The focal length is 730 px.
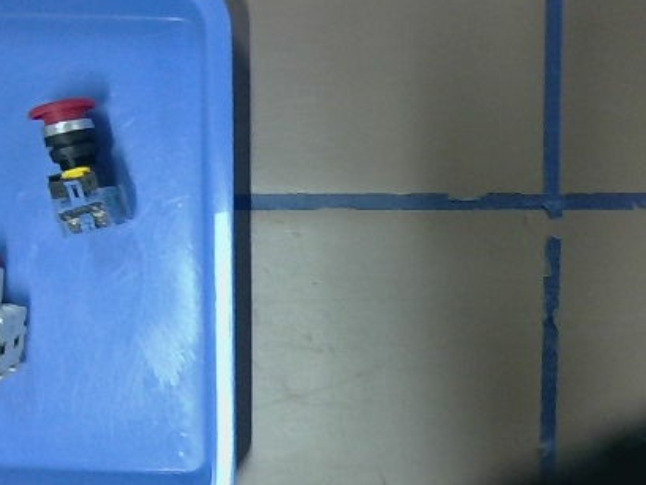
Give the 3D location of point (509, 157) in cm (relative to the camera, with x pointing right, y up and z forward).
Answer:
(11.3, 5.2, 44.0)

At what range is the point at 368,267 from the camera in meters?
0.45

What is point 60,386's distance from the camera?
1.547ft

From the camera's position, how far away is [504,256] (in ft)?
1.47

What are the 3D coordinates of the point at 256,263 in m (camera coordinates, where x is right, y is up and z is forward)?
(-0.041, -0.013, 0.456)

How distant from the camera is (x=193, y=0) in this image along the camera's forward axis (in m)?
0.41

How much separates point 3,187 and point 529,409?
35.6 centimetres

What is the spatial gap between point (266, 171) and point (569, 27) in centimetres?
19.9

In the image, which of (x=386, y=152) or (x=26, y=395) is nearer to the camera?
(x=386, y=152)

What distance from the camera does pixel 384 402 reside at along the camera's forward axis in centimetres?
46.3

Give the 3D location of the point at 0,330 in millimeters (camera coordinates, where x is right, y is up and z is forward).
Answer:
(-189, -52, 438)

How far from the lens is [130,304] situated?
1.514 ft

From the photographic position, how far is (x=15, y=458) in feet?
1.57

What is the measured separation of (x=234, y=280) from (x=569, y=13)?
0.828 feet

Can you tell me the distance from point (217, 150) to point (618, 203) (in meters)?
0.24

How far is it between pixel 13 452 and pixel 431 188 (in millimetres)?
318

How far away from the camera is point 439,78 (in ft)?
1.43

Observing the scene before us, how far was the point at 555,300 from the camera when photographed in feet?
1.47

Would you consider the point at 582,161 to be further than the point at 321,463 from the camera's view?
No

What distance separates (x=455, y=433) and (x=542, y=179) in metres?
0.17
